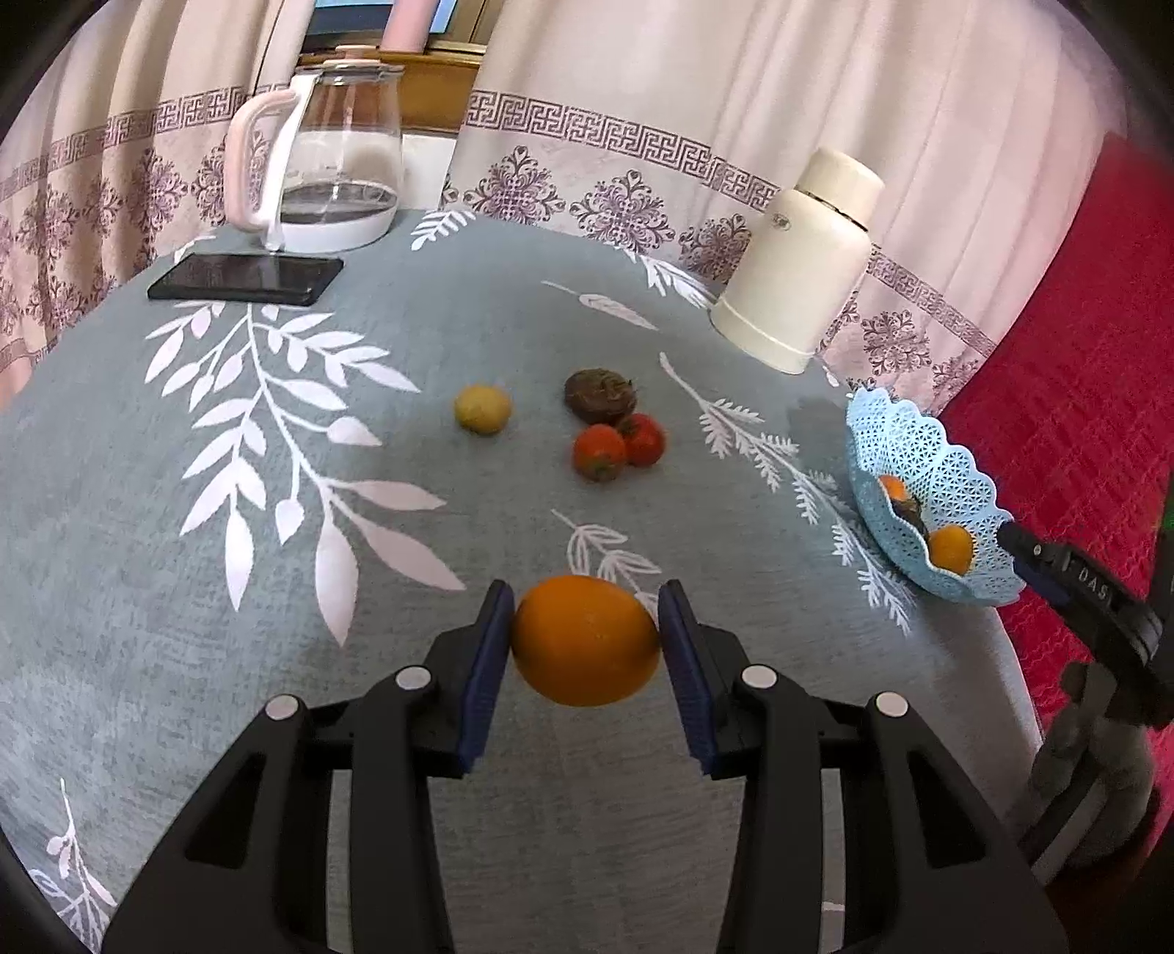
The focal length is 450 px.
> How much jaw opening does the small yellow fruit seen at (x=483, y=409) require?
0.029 metres wide.
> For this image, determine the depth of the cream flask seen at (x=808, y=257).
Looks like 0.361 metres.
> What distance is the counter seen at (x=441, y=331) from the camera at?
The depth is 0.281 metres.
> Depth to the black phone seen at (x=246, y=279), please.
About 0.247 metres.
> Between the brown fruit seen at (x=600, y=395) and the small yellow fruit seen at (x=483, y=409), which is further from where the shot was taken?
The brown fruit is the farther one.
